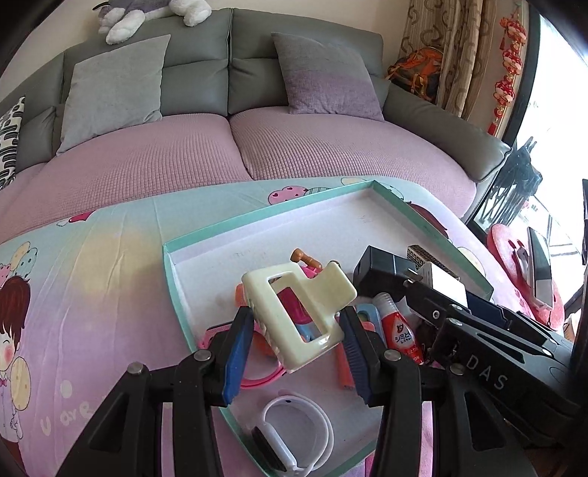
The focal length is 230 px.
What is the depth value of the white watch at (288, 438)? 11.5 cm
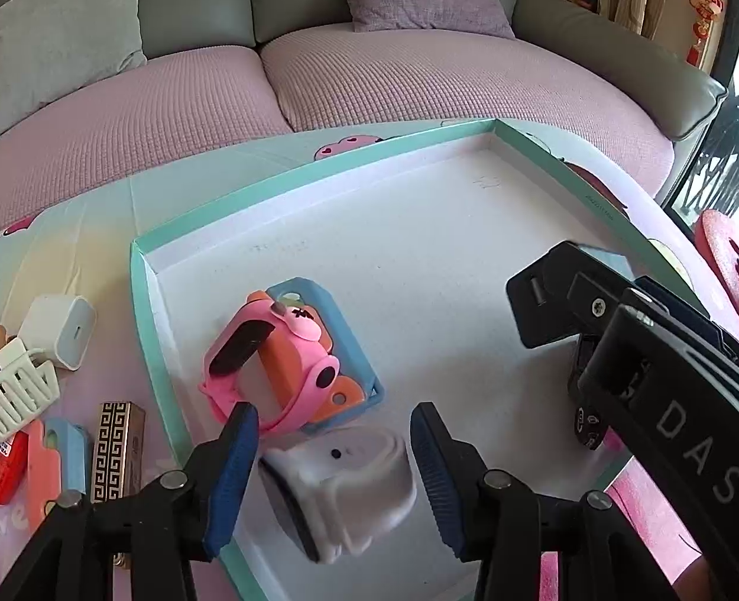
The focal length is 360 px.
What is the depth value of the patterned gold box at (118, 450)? 12.4 cm
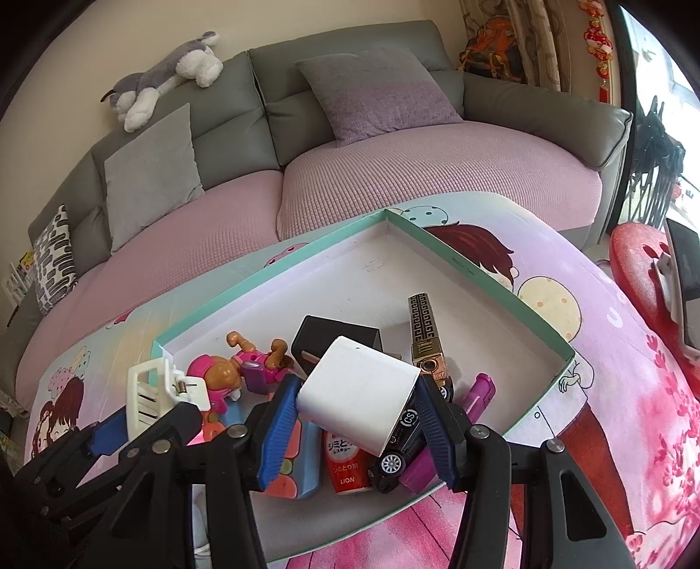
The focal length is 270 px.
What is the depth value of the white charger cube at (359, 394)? 10.5 cm
